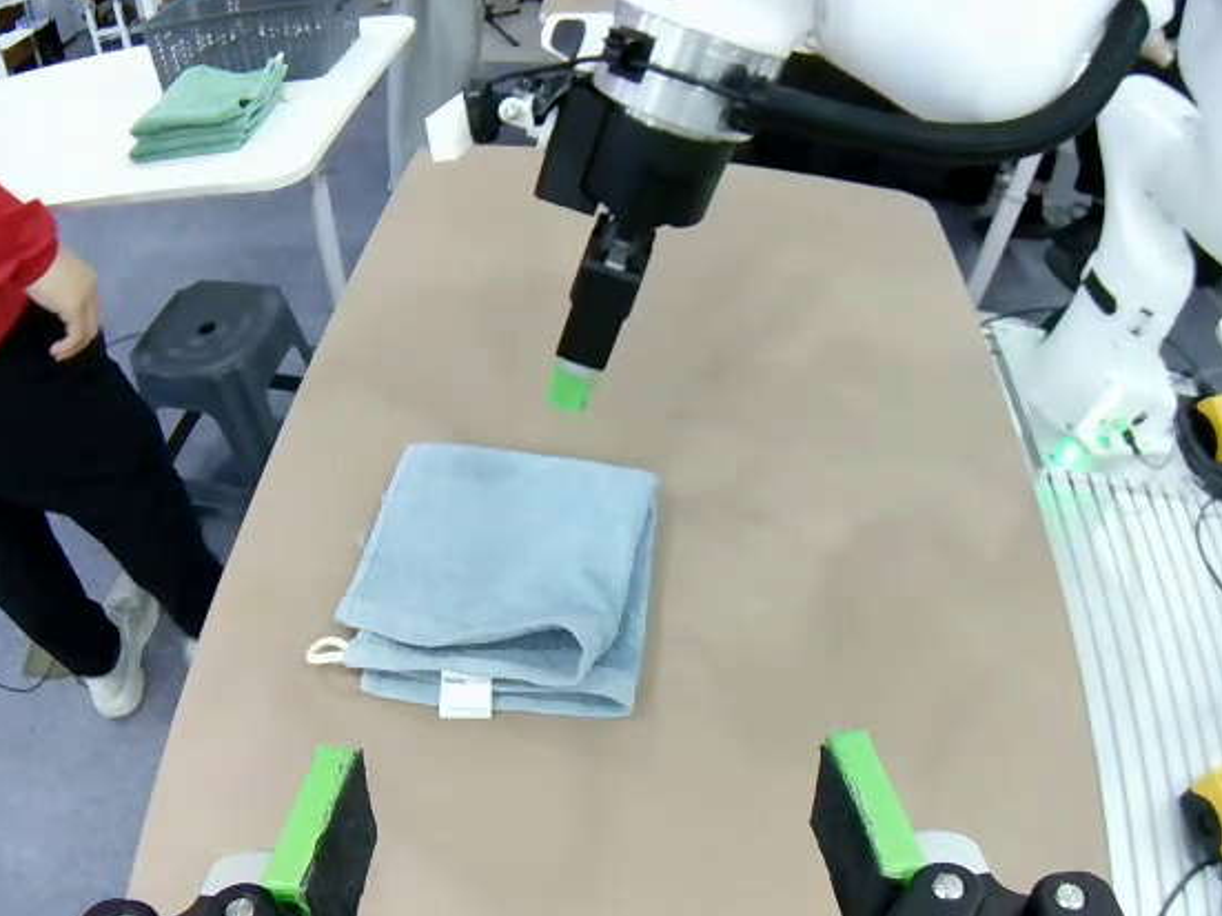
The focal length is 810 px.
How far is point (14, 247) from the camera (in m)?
0.585
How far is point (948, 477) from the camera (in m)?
0.587
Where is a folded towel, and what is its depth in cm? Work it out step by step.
Location: (517, 577)
Edge pixels: (358, 566), (649, 593)
Span in pixels = sqrt((649 - 358)^2 + (593 - 566)^2) = 292 px
Real span ≈ 19.3 cm
Distance from the camera = focal length * real span / span in pixels = 810 * 19.3 / 292 = 53.5 cm
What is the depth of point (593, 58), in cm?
33.7
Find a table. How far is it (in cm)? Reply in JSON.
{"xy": [883, 526], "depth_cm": 55.8}
